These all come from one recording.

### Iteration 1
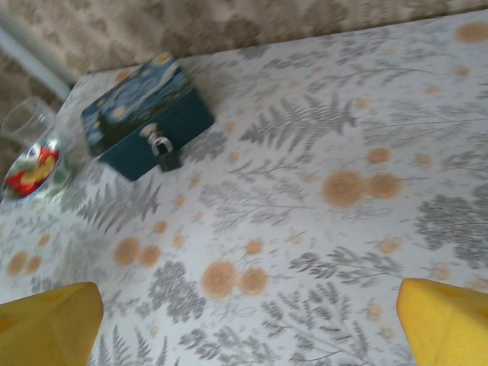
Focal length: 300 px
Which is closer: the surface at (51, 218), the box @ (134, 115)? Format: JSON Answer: {"answer": "box @ (134, 115)"}
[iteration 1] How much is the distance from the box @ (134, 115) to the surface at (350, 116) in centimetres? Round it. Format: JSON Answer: {"answer_cm": 29}

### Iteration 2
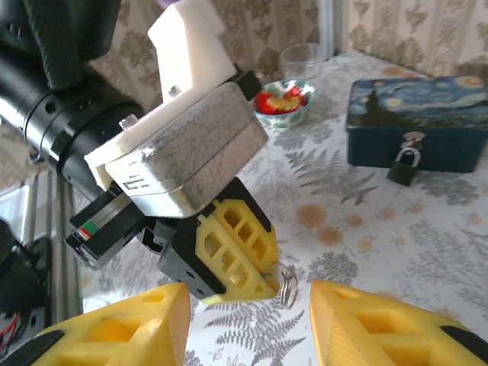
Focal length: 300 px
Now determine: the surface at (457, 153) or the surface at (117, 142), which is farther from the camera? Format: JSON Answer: {"answer": "surface at (457, 153)"}
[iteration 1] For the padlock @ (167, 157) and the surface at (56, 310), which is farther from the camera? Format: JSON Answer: {"answer": "padlock @ (167, 157)"}
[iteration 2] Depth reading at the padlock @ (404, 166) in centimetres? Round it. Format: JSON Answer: {"answer_cm": 40}
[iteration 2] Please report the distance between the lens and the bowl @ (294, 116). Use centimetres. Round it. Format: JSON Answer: {"answer_cm": 51}
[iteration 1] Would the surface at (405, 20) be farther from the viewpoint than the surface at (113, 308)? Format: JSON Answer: {"answer": true}
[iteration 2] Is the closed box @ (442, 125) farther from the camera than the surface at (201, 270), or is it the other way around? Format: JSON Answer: {"answer": "closed box @ (442, 125)"}
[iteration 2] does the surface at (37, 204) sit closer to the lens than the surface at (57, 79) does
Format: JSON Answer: {"answer": false}
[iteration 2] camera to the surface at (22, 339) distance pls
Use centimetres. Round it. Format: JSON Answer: {"answer_cm": 36}
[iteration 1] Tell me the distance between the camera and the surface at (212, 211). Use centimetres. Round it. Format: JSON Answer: {"answer_cm": 38}
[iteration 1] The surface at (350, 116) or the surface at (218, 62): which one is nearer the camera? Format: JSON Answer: {"answer": "surface at (350, 116)"}
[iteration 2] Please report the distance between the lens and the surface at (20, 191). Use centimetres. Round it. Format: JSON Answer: {"answer_cm": 60}
